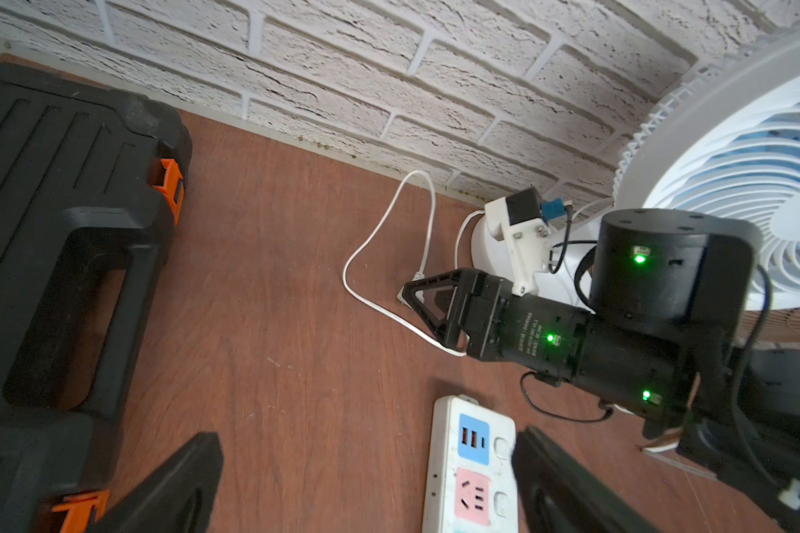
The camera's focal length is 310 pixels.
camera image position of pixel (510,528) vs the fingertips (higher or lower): lower
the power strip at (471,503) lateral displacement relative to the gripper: right 83 millimeters
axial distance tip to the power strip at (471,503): 84 millimeters
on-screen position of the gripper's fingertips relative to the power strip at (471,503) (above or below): above
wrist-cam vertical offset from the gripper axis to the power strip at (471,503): down 203 millimeters
